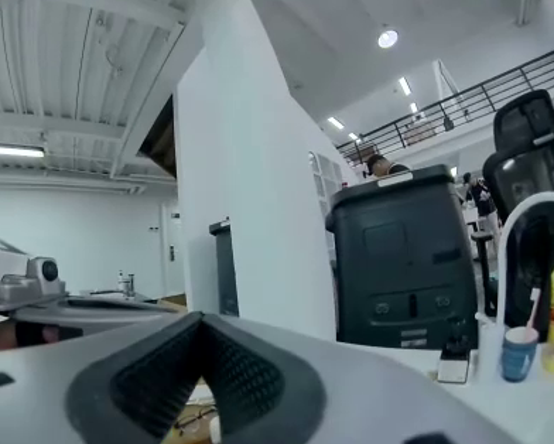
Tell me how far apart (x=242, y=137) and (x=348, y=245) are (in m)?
0.591

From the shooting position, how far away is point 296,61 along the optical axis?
14.658ft

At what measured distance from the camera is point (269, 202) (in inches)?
23.67

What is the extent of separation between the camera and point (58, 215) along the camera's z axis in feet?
7.744

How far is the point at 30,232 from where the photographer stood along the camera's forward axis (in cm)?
195.3

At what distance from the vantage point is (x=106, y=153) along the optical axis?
2.505m

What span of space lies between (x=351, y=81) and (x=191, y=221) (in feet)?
20.295

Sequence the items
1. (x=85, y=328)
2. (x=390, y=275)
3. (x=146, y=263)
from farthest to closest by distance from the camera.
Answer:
1. (x=146, y=263)
2. (x=390, y=275)
3. (x=85, y=328)

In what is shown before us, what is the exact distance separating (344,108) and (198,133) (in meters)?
5.875

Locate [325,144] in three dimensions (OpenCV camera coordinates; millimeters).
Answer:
(784, -1165, 3282)

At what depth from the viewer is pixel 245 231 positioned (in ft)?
2.182

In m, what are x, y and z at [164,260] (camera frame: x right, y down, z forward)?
(-1.963, 0.729, 3.416)

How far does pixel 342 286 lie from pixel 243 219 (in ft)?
1.726

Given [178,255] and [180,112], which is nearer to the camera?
[180,112]

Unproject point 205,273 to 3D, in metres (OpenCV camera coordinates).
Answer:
(-0.466, 0.355, 1.363)

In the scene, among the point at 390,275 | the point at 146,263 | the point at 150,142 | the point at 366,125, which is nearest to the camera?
the point at 390,275

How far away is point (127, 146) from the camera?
2.228 metres

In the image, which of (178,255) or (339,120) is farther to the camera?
(339,120)

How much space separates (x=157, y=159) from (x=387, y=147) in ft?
19.042

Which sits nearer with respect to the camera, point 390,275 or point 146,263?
point 390,275

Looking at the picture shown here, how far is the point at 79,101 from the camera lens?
1.415m

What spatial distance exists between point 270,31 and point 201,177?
4098 mm

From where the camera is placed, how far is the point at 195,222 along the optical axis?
1.391m
